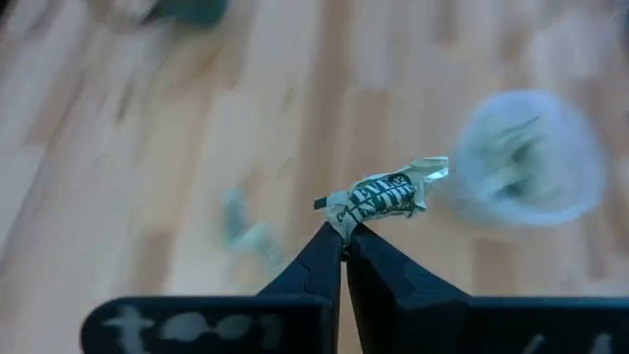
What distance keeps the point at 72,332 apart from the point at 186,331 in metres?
0.281

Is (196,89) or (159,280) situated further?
(196,89)

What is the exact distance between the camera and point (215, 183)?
0.287 metres

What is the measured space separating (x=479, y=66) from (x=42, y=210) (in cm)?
46.0

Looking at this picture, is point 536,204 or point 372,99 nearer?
point 536,204

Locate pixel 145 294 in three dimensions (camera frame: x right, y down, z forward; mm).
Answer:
(-136, 91, 251)

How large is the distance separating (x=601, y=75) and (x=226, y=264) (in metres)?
0.485

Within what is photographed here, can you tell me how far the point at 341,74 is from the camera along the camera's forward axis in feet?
1.125

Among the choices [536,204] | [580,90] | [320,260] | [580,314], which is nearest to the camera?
[580,314]

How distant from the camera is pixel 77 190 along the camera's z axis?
271 millimetres

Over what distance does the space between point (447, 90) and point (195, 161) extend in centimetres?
27.6

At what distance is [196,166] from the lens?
0.290m

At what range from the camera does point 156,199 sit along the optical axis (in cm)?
27.6

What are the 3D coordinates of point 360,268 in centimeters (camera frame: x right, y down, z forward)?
(1.1, 2.3, 8.2)

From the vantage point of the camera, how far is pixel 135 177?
0.920ft

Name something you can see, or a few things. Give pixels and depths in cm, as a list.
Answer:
- cup (525,157): 26.4 cm

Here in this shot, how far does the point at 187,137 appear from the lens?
0.981 feet

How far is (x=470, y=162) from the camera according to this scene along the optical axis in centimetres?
23.1
